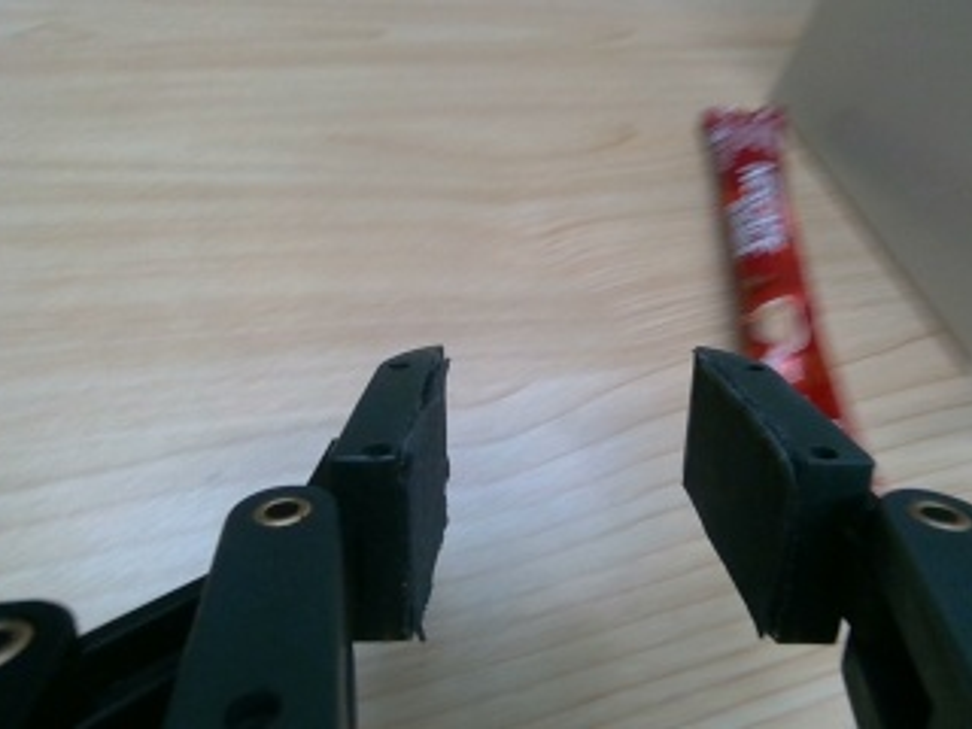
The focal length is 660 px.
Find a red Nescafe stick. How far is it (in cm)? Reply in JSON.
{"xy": [742, 132], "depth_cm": 21.1}
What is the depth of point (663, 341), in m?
0.171
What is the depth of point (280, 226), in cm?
17.2
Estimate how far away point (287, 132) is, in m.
0.193
